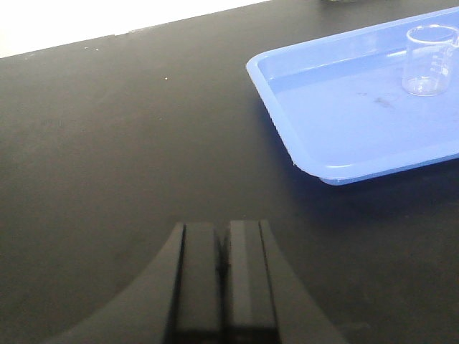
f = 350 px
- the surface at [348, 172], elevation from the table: 3 cm
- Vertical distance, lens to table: 21 cm
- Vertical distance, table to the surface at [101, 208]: 0 cm
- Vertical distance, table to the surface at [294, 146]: 3 cm
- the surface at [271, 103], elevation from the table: 3 cm
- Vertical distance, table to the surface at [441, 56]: 5 cm
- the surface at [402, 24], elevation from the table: 3 cm
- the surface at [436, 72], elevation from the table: 3 cm
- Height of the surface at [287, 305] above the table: 14 cm
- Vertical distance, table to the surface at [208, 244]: 14 cm
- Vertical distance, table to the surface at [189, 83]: 0 cm
